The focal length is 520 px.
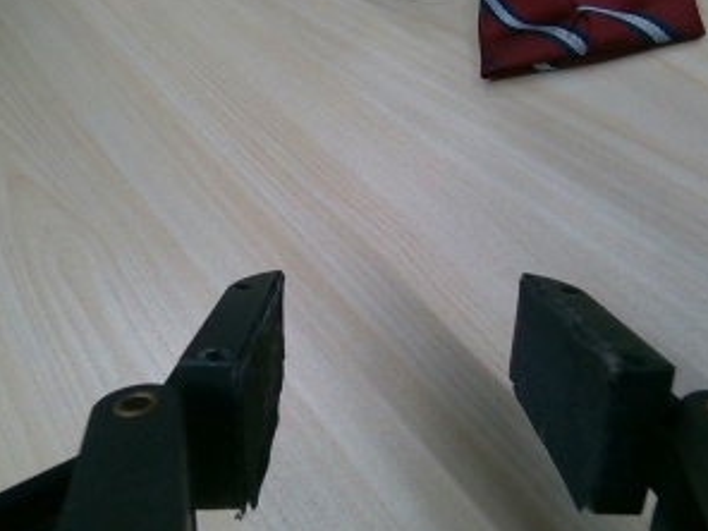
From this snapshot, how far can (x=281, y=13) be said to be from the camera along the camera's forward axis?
203 mm

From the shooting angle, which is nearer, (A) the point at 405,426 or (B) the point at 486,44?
(A) the point at 405,426

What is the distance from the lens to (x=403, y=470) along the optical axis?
0.432ft

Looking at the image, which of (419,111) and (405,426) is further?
(419,111)

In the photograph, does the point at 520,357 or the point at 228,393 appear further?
the point at 520,357

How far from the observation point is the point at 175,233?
0.178m

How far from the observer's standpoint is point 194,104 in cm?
19.8

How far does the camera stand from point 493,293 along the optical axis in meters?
0.142

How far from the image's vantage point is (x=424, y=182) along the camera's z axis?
0.525 ft

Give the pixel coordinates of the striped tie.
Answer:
(582,22)

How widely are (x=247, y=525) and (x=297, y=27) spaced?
0.563ft

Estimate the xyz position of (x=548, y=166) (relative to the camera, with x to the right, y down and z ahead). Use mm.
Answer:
(57, -29, 152)

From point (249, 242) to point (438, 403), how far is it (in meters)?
0.078

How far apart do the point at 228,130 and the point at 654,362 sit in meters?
0.160

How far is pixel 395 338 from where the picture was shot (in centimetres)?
14.5

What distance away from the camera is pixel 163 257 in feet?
0.577

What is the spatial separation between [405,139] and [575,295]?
93mm

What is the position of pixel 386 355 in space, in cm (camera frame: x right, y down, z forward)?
(0.9, 2.5, 14.4)
